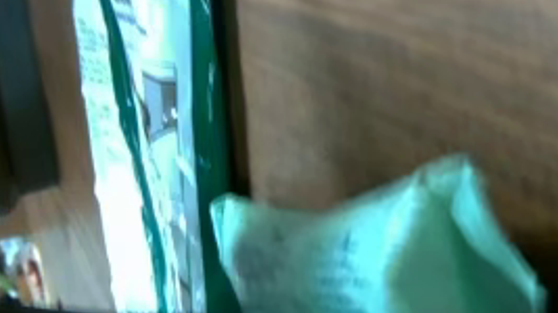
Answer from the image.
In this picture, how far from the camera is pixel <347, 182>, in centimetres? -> 14.3
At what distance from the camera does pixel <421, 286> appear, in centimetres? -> 8.4
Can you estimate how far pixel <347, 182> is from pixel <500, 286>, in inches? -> 2.4
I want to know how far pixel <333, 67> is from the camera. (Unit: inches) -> 5.4
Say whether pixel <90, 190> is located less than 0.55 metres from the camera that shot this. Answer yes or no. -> Yes.
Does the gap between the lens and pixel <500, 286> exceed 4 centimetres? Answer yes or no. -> Yes.
